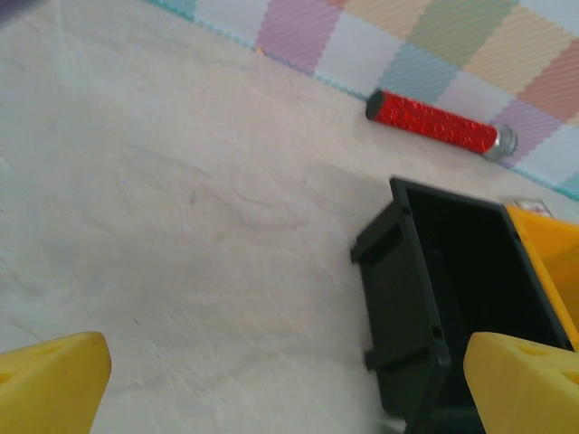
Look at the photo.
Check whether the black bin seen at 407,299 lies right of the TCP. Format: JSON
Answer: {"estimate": true}
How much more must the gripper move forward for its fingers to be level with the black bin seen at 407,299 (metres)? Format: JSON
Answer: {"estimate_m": 0.126}
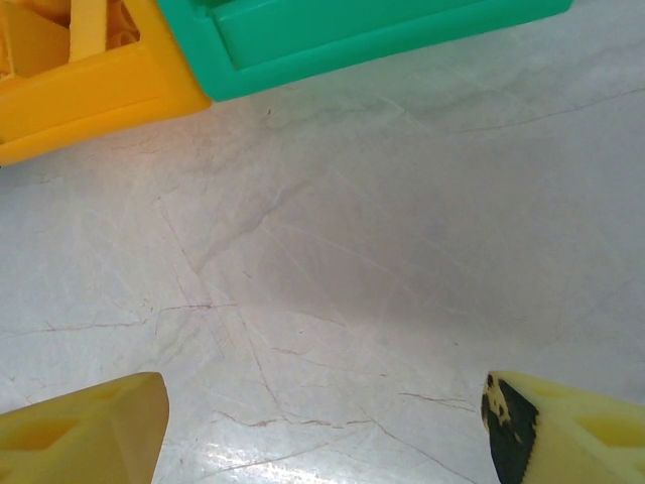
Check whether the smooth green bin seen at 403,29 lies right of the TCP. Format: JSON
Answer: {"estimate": true}
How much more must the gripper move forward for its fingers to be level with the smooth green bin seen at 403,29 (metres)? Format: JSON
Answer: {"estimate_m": 0.070}
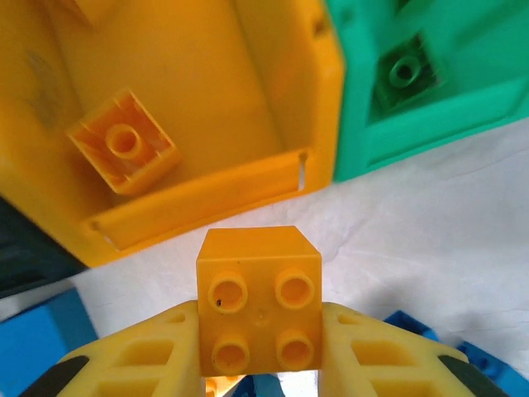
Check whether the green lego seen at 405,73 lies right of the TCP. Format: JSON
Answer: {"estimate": true}
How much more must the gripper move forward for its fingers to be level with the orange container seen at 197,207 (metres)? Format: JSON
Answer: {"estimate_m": 0.059}
